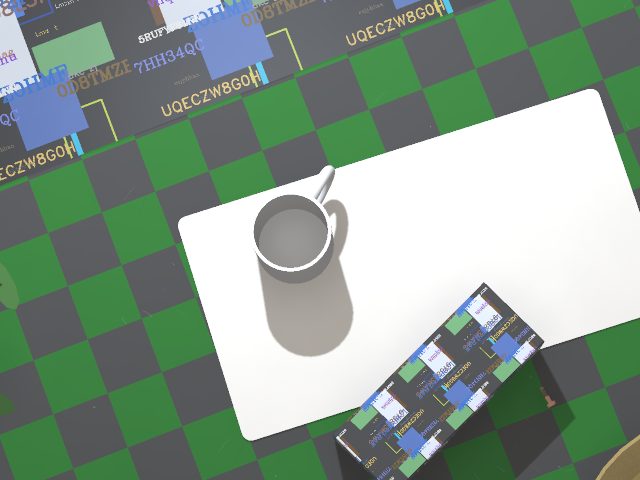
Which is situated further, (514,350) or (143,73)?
(143,73)

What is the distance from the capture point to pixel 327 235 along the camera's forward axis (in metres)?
1.994

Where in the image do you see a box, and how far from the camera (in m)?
(439, 388), 1.906 m

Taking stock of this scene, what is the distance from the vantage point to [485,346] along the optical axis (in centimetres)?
191.0

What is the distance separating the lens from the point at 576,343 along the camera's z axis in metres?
1.979

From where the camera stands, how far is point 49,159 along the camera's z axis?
2.685 meters

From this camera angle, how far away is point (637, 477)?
1.955 metres

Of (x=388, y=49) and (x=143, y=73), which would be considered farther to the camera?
(x=143, y=73)

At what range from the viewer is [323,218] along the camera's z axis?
77.10 inches

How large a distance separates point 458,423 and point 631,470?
0.166m

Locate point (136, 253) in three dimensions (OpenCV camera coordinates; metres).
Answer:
(-0.164, 0.012, 2.003)

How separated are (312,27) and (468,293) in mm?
787

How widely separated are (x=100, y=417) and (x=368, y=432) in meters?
0.249

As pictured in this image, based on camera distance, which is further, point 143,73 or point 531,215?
point 143,73

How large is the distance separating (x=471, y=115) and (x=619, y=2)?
17.0cm

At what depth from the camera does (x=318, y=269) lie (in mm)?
1960

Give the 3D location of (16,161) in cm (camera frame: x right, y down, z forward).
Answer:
(-36.4, -9.4, 268.5)

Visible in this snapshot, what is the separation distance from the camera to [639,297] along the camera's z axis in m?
1.981
